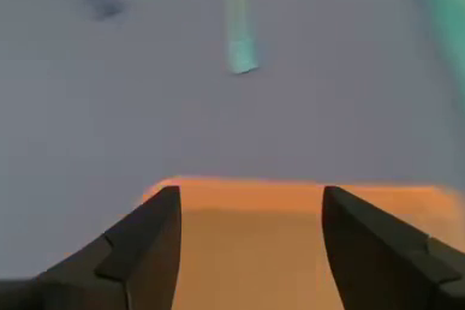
Can you confirm the orange tray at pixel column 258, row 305 lies to the right of the end effector? yes
Distance of the orange tray from the lens in cm? approximately 26.5 cm
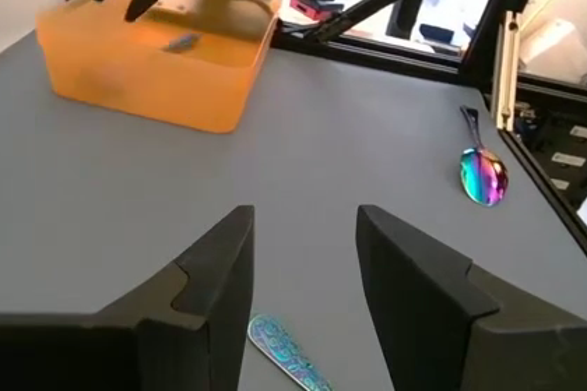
Can you confirm the orange tray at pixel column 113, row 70 lies to the right of the end effector? no
Distance of the orange tray from the lens in cm? approximately 35.7 cm
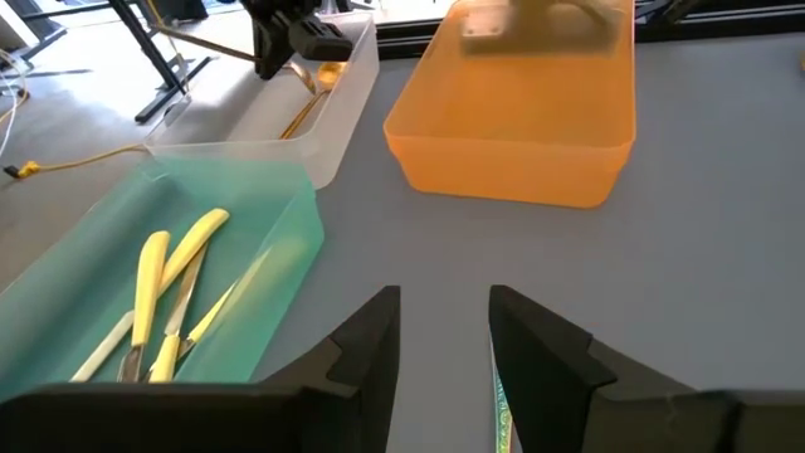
Can you confirm the knife at pixel column 169, row 351 lies to the right of the end effector? no
Distance of the knife at pixel column 169, row 351 from the lens in cm? approximately 29.3 cm
